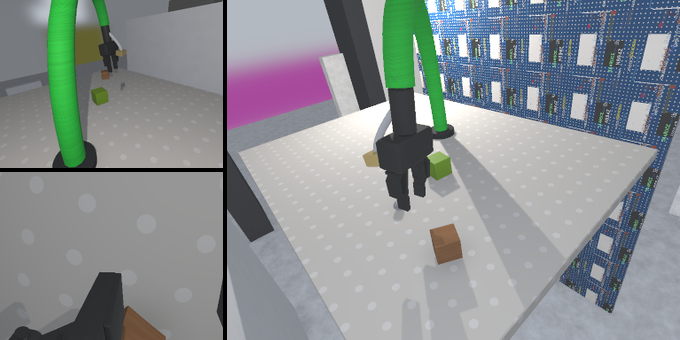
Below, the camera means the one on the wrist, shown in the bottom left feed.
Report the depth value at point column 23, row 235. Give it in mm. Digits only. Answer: 182
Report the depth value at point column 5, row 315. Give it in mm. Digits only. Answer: 232
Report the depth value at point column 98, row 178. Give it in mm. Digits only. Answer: 147
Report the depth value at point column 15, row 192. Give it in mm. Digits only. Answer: 169
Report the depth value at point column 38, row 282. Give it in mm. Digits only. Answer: 197
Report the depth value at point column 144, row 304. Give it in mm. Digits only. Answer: 178
